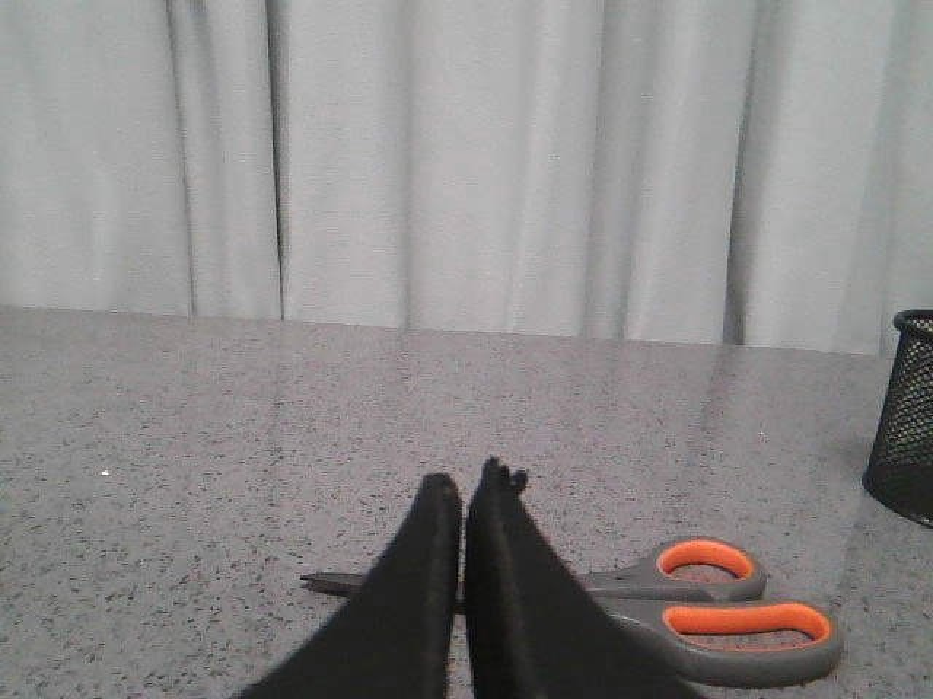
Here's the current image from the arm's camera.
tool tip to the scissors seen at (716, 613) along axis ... 0.12m.
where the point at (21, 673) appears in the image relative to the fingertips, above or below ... Below.
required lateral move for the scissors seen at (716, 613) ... Right.
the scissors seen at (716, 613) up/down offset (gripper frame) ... Down 0.13m.
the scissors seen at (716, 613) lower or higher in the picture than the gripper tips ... Lower.
